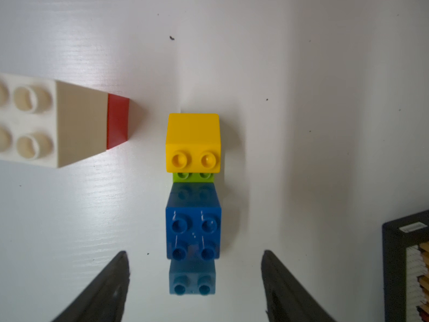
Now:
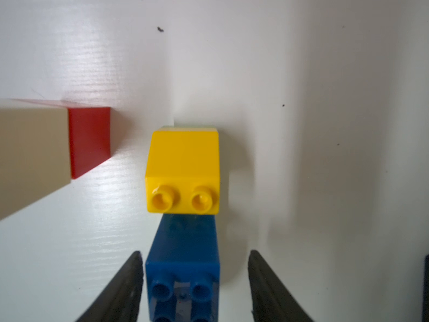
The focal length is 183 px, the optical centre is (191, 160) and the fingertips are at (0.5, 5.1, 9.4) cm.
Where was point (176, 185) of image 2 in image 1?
[188, 150]
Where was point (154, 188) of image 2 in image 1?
[172, 152]
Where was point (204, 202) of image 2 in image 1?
[209, 162]
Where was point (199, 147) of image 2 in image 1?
[203, 125]
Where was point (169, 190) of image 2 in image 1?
[183, 153]
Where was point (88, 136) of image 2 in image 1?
[115, 118]
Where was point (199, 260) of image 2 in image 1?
[206, 206]
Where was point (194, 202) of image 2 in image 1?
[203, 162]
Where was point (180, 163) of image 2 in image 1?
[190, 136]
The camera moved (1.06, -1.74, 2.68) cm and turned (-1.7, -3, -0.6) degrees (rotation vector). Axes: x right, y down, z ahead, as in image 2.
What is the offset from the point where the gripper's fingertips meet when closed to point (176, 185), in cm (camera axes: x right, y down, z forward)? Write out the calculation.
Same point in image 1: (188, 150)
Lens distortion: small
Without the rotation = (188, 150) rotated by (1.7, 3, 0.6) degrees = (198, 145)
Parallax in y = 145 - 185 = -40 px
Pixels from centre = 145 - 160 = -15 px
Depth = (focal length * move down - pixels from centre * move ahead) / parallax = (183 * (-1.74) - (-15) * 2.68) / (-40) = (-318.42 - (-40.2)) / (-40) = -278.22 / (-40) = 7.0 cm
Right of the camera = (x - centre x) * depth / focal length = (176 - 191) * 7.0 / 183 = -0.6 cm
Down from the camera = (y - centre y) * depth / focal length = (185 - 160) * 7.0 / 183 = 1.0 cm
From the fingertips = (right, down, depth) - fingertips = (-0.6, 1.0, 7.0) - (0.5, 5.1, 9.4) = (-1.1, -4.1, -2.4) cm
If I closed now, would that point be between the fingertips? no
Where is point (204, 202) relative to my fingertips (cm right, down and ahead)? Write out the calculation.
Same point in image 1: (209, 162)
Lens distortion: small
Without the rotation = (209, 162) rotated by (1.7, 3, 0.6) degrees = (219, 157)
Parallax in y = 157 - 202 = -45 px
Pixels from centre = 157 - 160 = -3 px
Depth = (focal length * move down - pixels from centre * move ahead) / parallax = (183 * (-1.74) - (-3) * 2.68) / (-45) = (-318.42 - (-8.04)) / (-45) = -310.38 / (-45) = 6.9 cm
Right of the camera = (x - centre x) * depth / focal length = (204 - 191) * 6.9 / 183 = 0.5 cm
Down from the camera = (y - centre y) * depth / focal length = (202 - 160) * 6.9 / 183 = 1.6 cm
From the fingertips = (right, down, depth) - fingertips = (0.5, 1.6, 6.9) - (0.5, 5.1, 9.4) = (0.0, -3.5, -2.5) cm
If I closed now, would that point be between the fingertips? no
